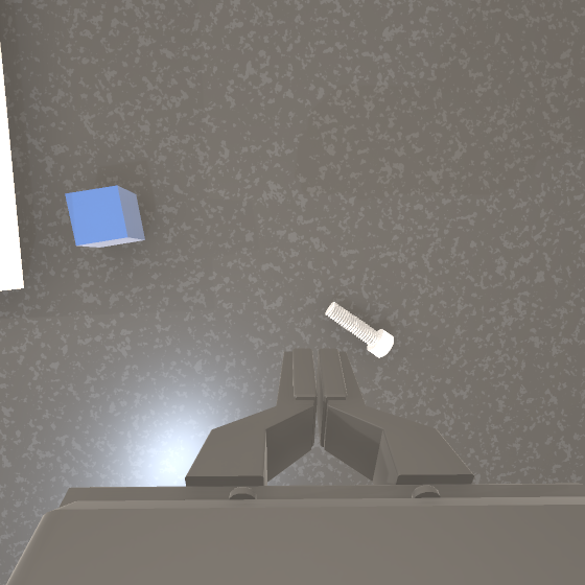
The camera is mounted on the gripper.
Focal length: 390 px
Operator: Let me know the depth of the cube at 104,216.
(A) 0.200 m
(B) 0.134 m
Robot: (A) 0.200 m
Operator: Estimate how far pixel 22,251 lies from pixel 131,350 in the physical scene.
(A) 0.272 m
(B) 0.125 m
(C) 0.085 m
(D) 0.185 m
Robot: (C) 0.085 m
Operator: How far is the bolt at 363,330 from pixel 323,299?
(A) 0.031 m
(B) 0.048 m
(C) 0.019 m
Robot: (A) 0.031 m
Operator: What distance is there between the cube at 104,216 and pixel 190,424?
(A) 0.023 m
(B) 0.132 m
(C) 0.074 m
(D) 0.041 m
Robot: (B) 0.132 m
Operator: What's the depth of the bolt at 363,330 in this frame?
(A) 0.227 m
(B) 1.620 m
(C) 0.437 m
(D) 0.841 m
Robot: (A) 0.227 m
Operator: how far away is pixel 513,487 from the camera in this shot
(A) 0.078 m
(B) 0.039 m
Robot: (A) 0.078 m
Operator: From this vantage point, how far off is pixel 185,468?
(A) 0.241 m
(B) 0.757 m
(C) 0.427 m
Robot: (A) 0.241 m
